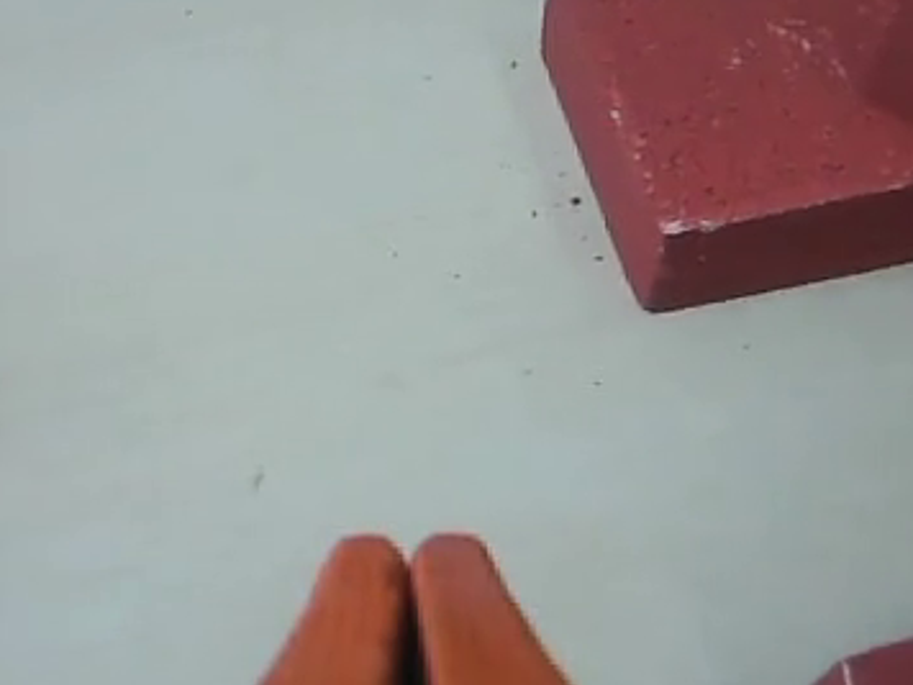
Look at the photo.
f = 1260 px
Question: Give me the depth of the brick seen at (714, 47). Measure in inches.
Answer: It's roughly 15.9 in from the lens.

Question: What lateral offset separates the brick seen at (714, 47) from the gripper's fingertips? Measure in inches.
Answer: Roughly 3.9 in right for the brick seen at (714, 47).

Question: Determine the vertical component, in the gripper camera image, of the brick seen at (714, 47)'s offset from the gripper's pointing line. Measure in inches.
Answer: 0.2 in up.

